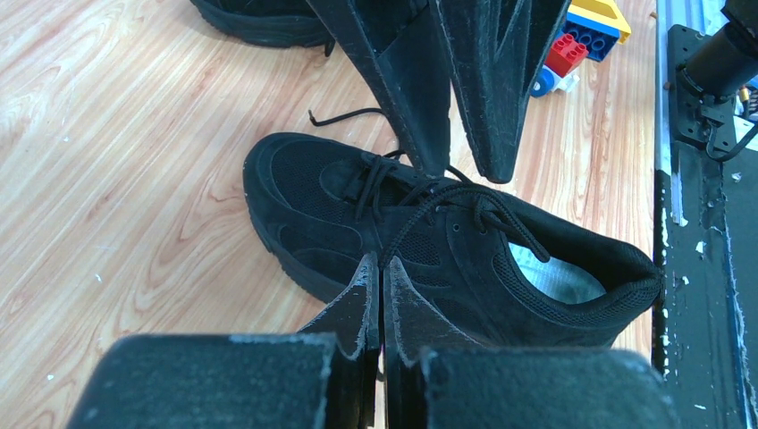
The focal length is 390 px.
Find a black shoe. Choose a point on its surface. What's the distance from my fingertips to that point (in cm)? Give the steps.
Where the fingertips would meet: pixel (382, 263), depth ≈ 14.9 cm
Black shoe: pixel (343, 205), depth ≈ 24.4 cm
Ahead = object depth - fingertip depth = 24.4 - 14.9 = 9.5 cm
Right of the fingertips ≈ -2.5 cm
Down from the fingertips ≈ -2.6 cm
Straight-line distance = √(ahead² + right² + down²) = √(9.5² + (-2.5)² + (-2.6)²) = 10.2 cm
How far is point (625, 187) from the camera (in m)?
0.378
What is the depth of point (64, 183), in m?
0.292
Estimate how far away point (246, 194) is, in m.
0.268
